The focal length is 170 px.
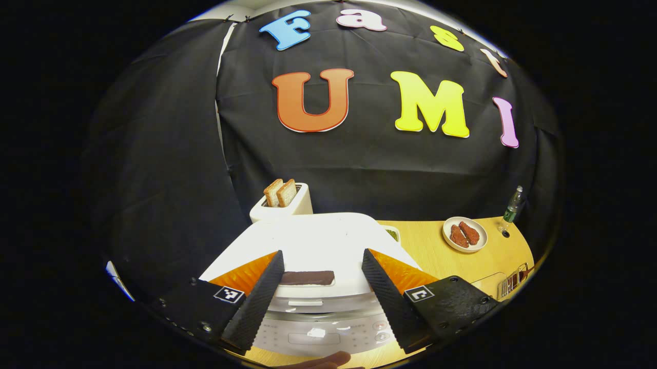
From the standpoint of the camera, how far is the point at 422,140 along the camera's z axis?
494 millimetres

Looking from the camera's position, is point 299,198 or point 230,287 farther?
point 299,198

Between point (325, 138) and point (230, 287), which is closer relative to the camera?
point (230, 287)

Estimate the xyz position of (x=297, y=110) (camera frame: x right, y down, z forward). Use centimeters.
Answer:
(-10.8, -30.8, 51.3)

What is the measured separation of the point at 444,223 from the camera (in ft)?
1.45

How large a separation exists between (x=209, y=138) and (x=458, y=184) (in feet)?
3.33

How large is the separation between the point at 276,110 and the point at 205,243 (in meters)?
0.66

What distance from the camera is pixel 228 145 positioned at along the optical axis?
57.2 centimetres

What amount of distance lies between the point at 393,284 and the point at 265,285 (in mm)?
88

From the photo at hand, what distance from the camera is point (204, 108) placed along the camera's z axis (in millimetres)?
422

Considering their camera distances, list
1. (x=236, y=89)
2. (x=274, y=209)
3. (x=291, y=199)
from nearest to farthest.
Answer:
(x=274, y=209) → (x=291, y=199) → (x=236, y=89)

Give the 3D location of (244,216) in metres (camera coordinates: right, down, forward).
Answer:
(-0.383, 0.153, 0.674)

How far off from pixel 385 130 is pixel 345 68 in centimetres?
30.0

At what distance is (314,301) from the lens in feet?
0.35

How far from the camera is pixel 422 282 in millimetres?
79

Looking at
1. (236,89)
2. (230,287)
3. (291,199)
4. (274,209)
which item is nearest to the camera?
(230,287)

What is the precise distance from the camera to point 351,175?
0.58 meters

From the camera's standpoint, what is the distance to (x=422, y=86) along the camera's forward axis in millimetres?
409

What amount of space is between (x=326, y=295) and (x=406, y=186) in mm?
560

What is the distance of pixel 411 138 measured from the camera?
49.9 cm

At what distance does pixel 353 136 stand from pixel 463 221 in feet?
1.76

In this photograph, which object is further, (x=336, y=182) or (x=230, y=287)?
(x=336, y=182)

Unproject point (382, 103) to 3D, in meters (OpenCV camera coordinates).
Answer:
(0.187, -0.326, 0.470)
